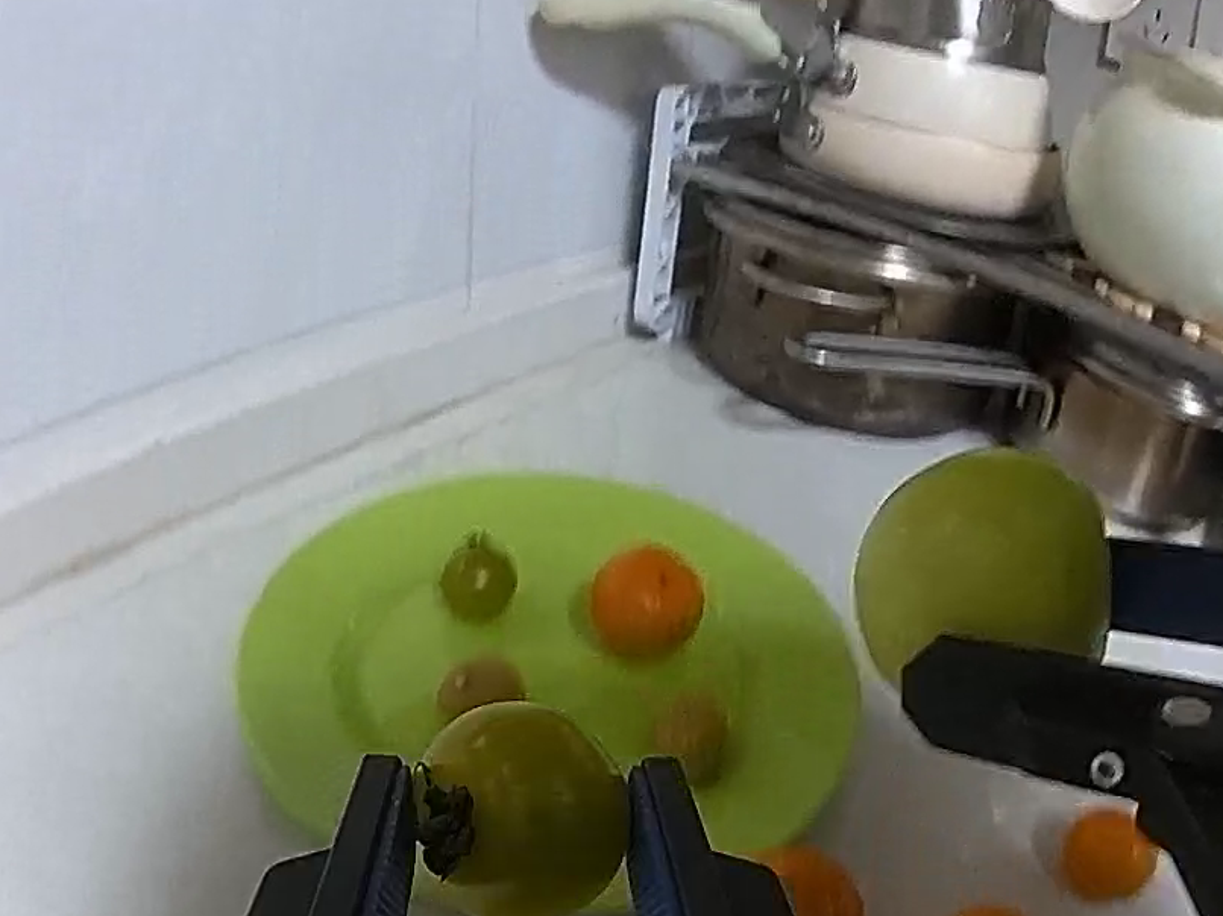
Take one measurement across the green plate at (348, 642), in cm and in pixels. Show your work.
Actual size ≈ 22.1 cm
Edge pixels: (240, 651), (853, 669)
Size in the image = √((853 − 240)² + (669 − 651)²) = 613 px
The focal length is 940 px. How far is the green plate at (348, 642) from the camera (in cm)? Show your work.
Depth = focal length × actual size / size in the image = 940 × 22.1 / 613 = 33.9 cm
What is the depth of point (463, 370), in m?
0.50
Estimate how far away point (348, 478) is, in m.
0.45
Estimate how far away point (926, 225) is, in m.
0.42
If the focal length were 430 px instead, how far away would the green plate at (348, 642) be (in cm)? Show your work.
Depth = focal length × actual size / size in the image = 430 × 22.1 / 613 = 15.5 cm
